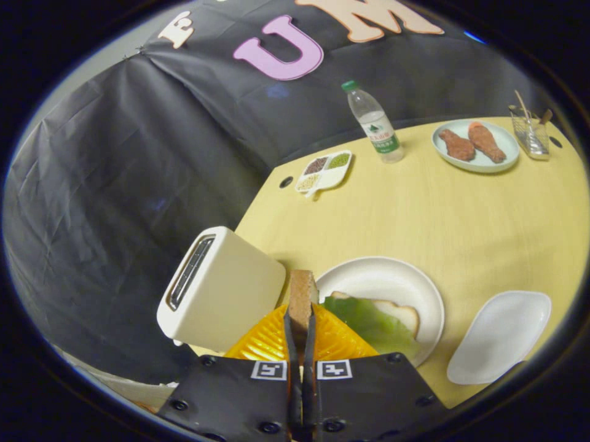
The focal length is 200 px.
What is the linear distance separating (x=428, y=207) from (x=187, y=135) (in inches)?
35.34

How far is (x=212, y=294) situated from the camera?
242 millimetres

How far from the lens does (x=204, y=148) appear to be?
2.477 feet

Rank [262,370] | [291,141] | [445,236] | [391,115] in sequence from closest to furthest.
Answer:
[262,370] < [445,236] < [391,115] < [291,141]

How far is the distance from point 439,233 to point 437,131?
0.965 feet

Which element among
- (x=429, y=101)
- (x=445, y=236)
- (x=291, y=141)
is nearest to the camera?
(x=445, y=236)

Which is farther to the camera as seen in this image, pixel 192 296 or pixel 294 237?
pixel 294 237

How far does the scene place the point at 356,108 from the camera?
32.5 centimetres

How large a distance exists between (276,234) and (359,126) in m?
0.527

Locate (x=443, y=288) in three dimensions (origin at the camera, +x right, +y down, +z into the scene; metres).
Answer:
(0.188, 0.096, 0.191)

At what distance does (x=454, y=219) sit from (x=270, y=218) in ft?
1.408

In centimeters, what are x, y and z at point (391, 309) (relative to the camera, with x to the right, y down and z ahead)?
(11.0, 11.6, 19.0)

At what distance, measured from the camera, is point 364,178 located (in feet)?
1.386

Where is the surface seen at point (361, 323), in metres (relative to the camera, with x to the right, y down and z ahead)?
(0.074, 0.131, 0.189)

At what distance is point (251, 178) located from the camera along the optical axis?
0.885 meters

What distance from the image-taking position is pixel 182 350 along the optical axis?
61.4 centimetres

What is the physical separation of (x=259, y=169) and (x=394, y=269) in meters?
0.813

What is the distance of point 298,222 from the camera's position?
45.3 cm

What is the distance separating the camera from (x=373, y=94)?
46.8 centimetres

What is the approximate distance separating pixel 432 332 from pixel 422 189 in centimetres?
27.2

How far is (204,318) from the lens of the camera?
0.224 metres

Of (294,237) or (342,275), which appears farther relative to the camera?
(294,237)

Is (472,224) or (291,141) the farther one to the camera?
(291,141)
